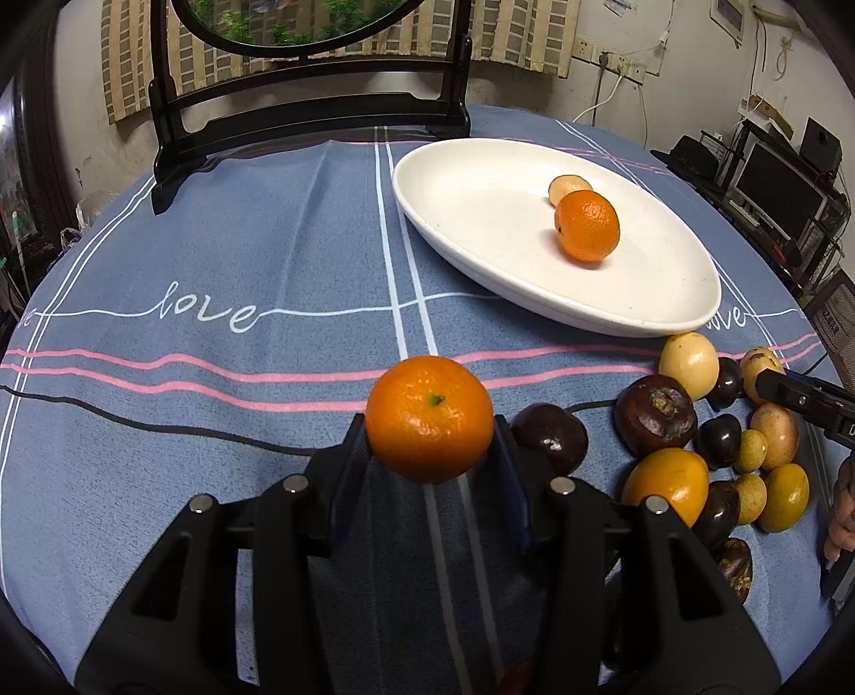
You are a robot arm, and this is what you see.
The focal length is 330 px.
How much is the width of the orange at x=428, y=411? -> 1.6 inches
Distance from the blue cloth at x=254, y=310 to the orange at x=428, y=411? -> 4.4 inches
